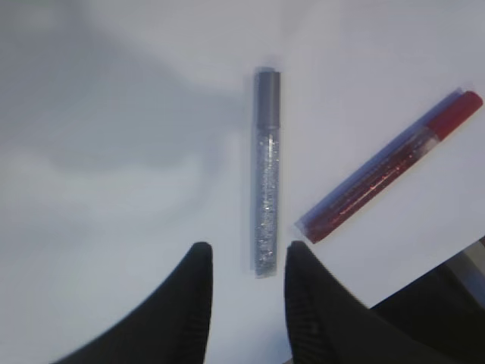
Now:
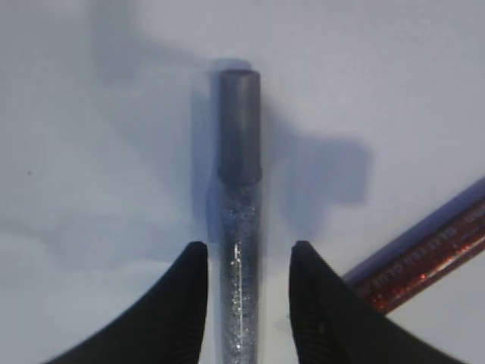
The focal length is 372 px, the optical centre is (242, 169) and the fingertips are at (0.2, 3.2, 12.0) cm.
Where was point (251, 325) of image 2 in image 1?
[275, 219]
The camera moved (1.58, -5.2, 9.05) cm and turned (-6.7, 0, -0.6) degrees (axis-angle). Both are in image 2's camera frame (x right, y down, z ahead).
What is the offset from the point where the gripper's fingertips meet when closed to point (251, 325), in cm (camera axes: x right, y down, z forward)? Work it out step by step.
Match in image 1: (275, 219)
Lens distortion: small
Without the rotation = (275, 219) rotated by (6.7, 0, 0.6) degrees = (274, 176)
Disparity in y = 176 - 325 = -149 px
Pixels from centre = 176 - 169 = 7 px
Depth = (focal length × move down - pixels from centre × move ahead) / disparity = (372 × (-5.2) - 7 × 9.05) / (-149) = (-1934.4 - 63.35) / (-149) = -1997.75 / (-149) = 13.4 cm
Right of the camera = (x - centre x) × depth / focal length = (251 - 242) × 13.4 / 372 = 0.3 cm
Down from the camera = (y - centre y) × depth / focal length = (325 - 169) × 13.4 / 372 = 5.6 cm
From the fingertips = (right, down, depth) - fingertips = (0.3, 5.6, 13.4) - (0.2, 3.2, 12.0) = (0.1, 2.4, 1.4) cm
Between the fingers? no
